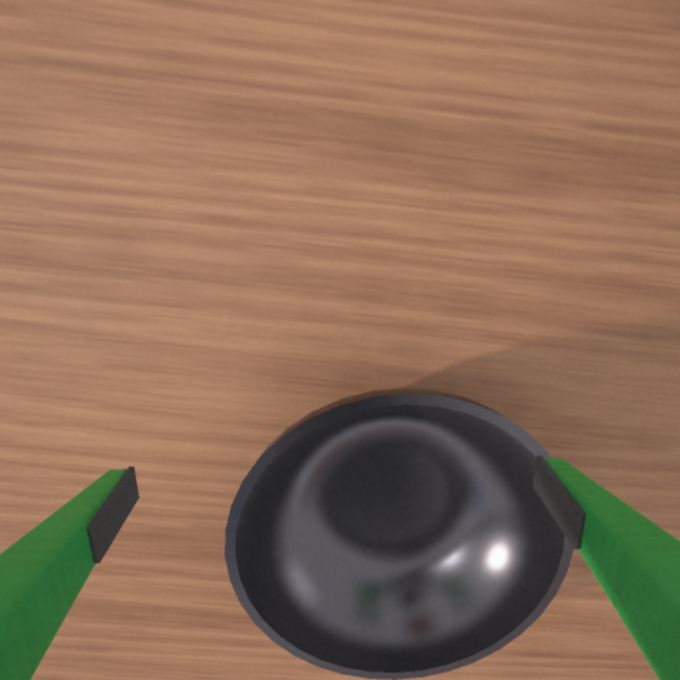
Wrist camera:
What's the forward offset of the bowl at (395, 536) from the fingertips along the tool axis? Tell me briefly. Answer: Approx. 0.049m.
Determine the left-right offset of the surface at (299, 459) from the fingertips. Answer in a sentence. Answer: That's 0.011m left.
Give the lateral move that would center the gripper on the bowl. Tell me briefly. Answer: About 0.021m right.
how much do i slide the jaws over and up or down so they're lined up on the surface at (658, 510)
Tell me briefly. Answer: 0.115m right and 0.050m down.
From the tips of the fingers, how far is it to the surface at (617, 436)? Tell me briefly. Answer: Around 0.110m, I'd say.
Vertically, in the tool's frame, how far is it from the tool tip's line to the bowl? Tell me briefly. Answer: About 0.056m down.
